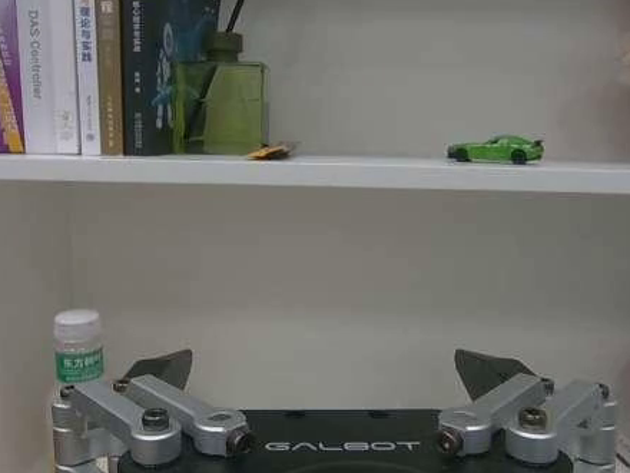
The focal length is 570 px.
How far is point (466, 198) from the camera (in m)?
0.674
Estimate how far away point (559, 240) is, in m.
0.692
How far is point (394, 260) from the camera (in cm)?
70.2
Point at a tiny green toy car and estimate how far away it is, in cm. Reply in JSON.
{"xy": [504, 148], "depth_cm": 49.1}
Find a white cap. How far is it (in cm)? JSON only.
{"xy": [75, 324], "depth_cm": 49.4}
